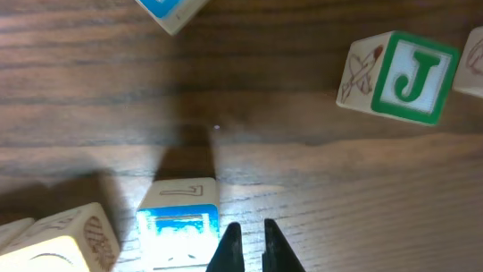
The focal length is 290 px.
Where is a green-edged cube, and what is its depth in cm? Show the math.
Location: (400, 70)
Opposite edges: (389, 116), (407, 34)
Span in the image = √((407 - 389)² + (116 - 34)²) = 84 px
True span ≈ 3.0 cm
Depth = focal length × true span / span in the image = 290 × 3.0 / 84 = 10.4 cm
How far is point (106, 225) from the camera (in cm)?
13.2
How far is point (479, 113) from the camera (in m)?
0.149
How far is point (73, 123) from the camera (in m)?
0.125
